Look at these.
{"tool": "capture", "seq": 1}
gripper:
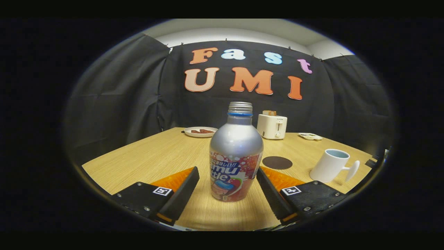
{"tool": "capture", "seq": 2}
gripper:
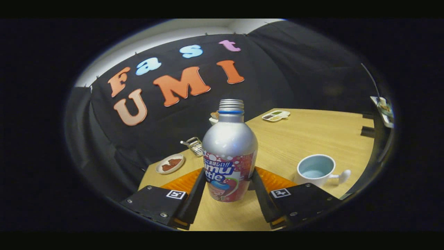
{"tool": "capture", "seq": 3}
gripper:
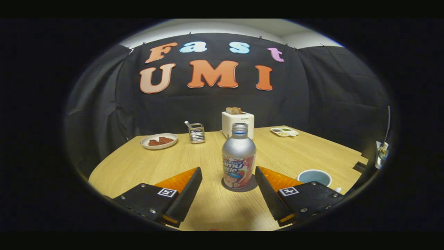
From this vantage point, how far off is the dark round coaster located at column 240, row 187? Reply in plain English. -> From where the picture was taken, the dark round coaster located at column 240, row 187 is about 22.3 centimetres away.
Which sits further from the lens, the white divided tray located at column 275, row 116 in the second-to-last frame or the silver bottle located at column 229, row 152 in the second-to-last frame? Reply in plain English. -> Between the silver bottle located at column 229, row 152 in the second-to-last frame and the white divided tray located at column 275, row 116 in the second-to-last frame, the one lying at greater depth is the white divided tray.
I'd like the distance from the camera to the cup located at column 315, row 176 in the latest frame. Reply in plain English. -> The scene depth at the cup located at column 315, row 176 in the latest frame is 14.1 centimetres.
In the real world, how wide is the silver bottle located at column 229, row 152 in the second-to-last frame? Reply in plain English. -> Measured across, the silver bottle located at column 229, row 152 in the second-to-last frame comes to 5.6 centimetres.
